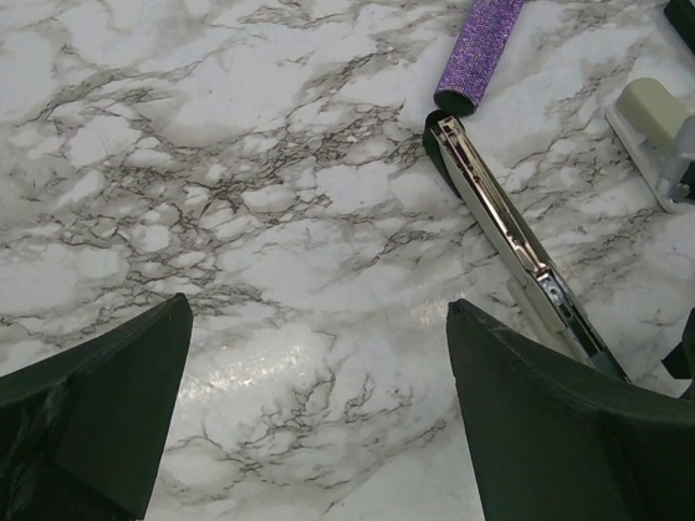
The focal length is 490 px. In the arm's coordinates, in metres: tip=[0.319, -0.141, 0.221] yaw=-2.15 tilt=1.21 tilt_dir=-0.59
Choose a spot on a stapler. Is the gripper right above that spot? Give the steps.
Stapler: pixel (678, 148)
Where the gripper would land: (322, 370)
Gap right in the picture ≈ 0.148 m
Gap up in the picture ≈ 0.074 m
Picture right, in the arm's axes = (cos(yaw), sin(yaw)) = (cos(-2.15), sin(-2.15)) = (-0.547, -0.837)
Picture up, in the arm's axes = (-sin(yaw), cos(yaw)) = (0.837, -0.547)
Move = gap right × picture right + gap up × picture up = 0.148 × (-0.547, -0.837) + 0.074 × (0.837, -0.547) = (-0.019, -0.164) m
Goal = tip + move = (0.319, -0.141) + (-0.019, -0.164) = (0.300, -0.305) m
Length of the move = √((-0.019)² + (-0.164)²) = 0.165 m
Lined up (within 0.02 m)? 0.165 ≥ 0.02, so no
